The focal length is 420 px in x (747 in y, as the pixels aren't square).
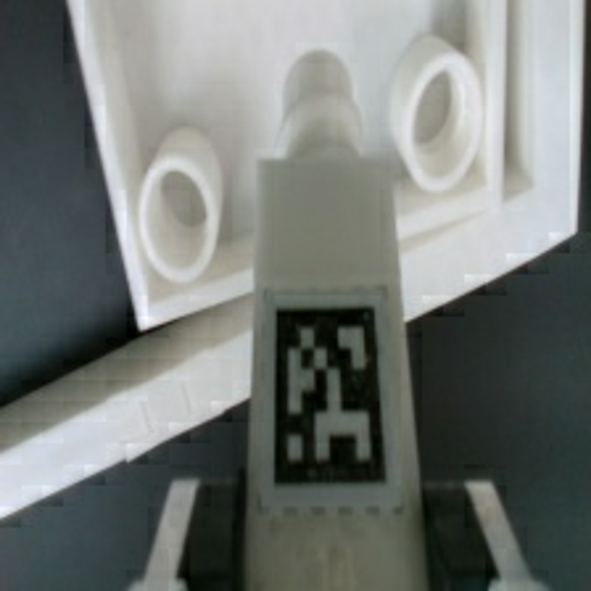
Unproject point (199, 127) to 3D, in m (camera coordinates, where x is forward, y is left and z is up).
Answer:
(0.194, 0.047, 0.043)

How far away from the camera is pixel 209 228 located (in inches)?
7.08

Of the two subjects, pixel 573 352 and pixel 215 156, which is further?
pixel 573 352

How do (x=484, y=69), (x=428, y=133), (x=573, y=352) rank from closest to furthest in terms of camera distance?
(x=484, y=69)
(x=428, y=133)
(x=573, y=352)

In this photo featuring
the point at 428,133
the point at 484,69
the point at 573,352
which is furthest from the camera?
the point at 573,352

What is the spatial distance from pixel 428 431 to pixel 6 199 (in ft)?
0.78

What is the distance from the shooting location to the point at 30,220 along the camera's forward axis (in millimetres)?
206

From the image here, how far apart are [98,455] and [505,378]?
224mm

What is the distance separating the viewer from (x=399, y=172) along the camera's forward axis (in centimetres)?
20.3

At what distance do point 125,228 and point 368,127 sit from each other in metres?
0.11

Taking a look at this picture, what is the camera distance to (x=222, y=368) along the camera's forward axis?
0.20 m

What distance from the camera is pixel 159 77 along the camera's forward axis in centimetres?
18.8

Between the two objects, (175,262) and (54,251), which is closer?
(175,262)

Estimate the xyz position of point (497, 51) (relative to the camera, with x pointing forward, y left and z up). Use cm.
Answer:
(17.1, -8.1, 5.5)

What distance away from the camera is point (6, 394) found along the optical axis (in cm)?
22.9

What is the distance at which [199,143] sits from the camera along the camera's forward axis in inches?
7.33

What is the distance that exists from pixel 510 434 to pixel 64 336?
0.850 feet

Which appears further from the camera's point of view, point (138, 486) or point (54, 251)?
point (138, 486)

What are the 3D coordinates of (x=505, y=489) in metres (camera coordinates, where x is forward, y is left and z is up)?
(0.267, -0.131, -0.071)

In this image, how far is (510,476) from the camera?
26.5 centimetres

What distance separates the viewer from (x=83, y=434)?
0.20 meters

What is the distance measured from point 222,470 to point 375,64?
6.16 inches

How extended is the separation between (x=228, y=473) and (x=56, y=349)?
0.10 meters
